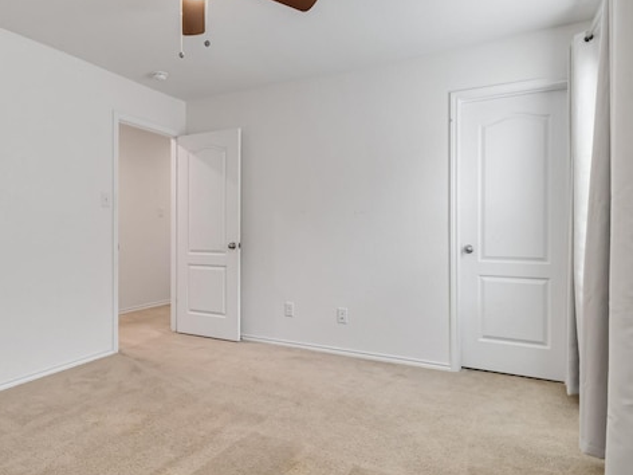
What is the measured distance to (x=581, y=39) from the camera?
2.84 meters

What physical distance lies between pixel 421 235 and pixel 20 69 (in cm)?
317

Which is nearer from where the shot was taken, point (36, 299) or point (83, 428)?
point (83, 428)

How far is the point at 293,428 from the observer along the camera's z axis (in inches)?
92.0

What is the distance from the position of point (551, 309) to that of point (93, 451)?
3.00 metres

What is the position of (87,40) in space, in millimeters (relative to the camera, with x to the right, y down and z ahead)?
(-1631, -1398, 3050)

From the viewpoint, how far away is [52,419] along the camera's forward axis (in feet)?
7.70

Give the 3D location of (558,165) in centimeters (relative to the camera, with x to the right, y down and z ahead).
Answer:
(164, -49, 319)

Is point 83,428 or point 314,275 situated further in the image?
point 314,275

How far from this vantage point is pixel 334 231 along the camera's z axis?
3855 mm

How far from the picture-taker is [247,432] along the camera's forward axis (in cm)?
226

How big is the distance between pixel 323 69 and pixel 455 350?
248 cm

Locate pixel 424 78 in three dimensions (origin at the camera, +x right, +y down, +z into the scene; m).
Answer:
(0.82, -1.22, 3.52)

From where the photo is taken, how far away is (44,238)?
3.11m

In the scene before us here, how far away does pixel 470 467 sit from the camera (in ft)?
6.59

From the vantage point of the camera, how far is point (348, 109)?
379 cm

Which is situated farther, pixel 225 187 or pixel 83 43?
pixel 225 187

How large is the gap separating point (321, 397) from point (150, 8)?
263cm

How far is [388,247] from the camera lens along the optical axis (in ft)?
12.0

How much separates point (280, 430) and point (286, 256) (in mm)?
1944

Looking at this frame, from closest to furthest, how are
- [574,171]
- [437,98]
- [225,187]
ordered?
1. [574,171]
2. [437,98]
3. [225,187]

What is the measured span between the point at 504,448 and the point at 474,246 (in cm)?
158

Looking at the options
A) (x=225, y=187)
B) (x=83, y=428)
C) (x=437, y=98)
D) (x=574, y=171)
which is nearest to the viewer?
(x=83, y=428)
